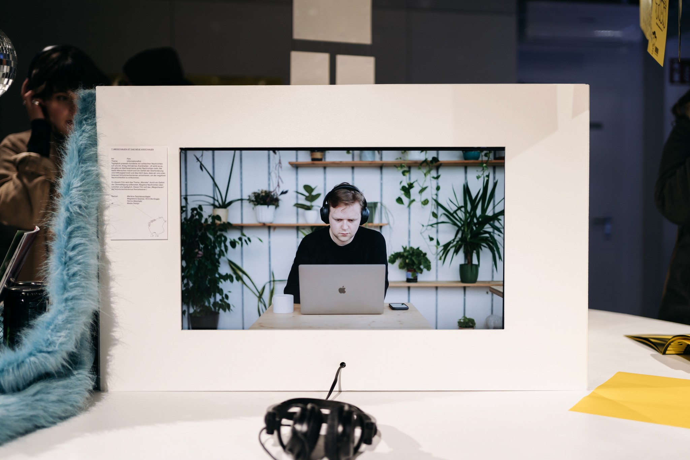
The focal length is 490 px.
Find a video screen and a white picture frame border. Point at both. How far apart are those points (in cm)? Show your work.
Video screen: pixel (343, 238), depth: about 101.2 cm
White picture frame border: pixel (351, 125), depth: about 99.0 cm
Gap across the image: about 23.0 cm
Depth gap = 101.2 - 99.0 = 2.2 cm
Straight-line distance = sqrt(gap across the image^2 + depth gap^2) = sqrt(23.0^2 + 2.2^2) = 23.1 cm
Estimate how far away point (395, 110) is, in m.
0.987
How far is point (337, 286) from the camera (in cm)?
105.2
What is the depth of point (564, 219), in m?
0.990
